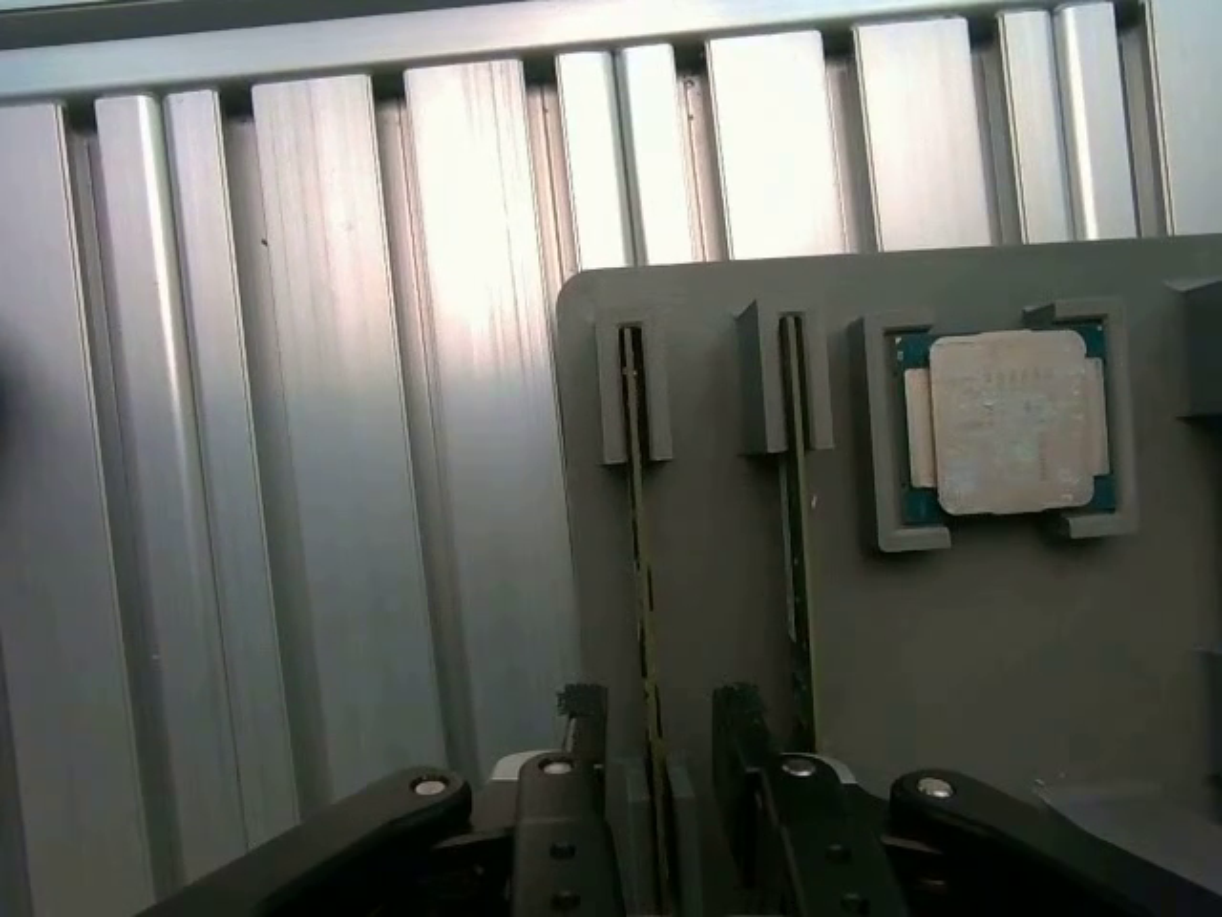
Would a 2.1 centimeters slot accommodate the square silver processor located at (1016, 396) widthwise? Answer yes or no.
No.
